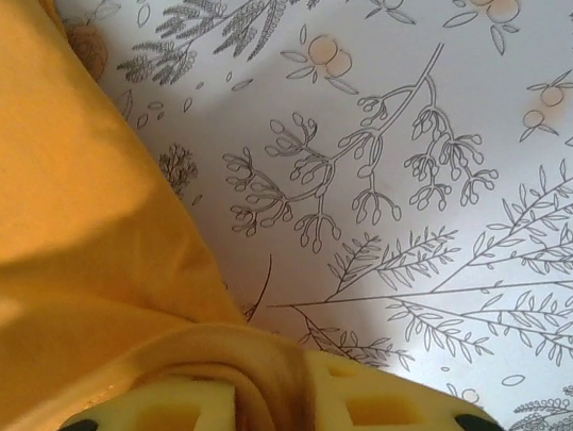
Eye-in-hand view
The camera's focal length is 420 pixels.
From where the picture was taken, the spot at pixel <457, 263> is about 16 centimeters away.
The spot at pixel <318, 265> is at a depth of 17 centimeters.
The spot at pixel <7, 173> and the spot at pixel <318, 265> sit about 13 centimeters from each other.
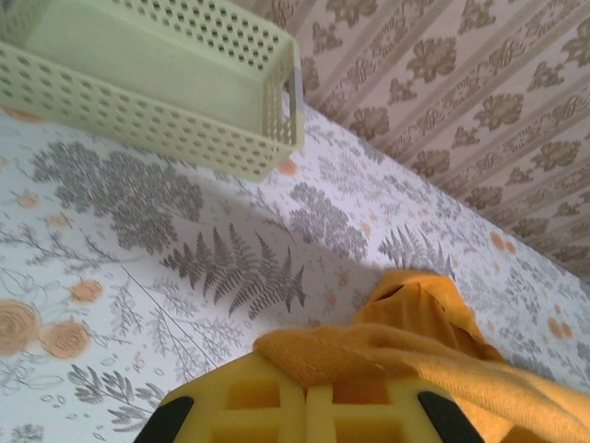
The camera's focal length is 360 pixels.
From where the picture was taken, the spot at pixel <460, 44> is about 48 centimeters away.
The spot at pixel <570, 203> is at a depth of 67 centimeters.
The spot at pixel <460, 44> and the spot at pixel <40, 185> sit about 52 centimeters from each other.
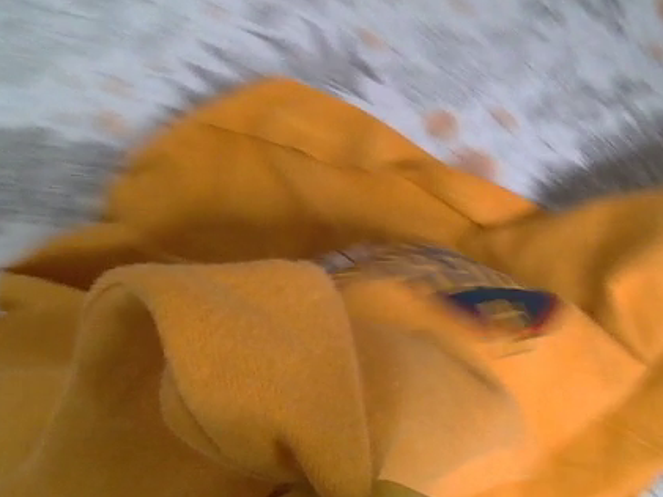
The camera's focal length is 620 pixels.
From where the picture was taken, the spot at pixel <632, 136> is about 43 centimeters away.
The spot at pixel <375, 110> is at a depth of 41 centimeters.
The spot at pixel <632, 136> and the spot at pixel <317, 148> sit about 22 centimeters from each other.
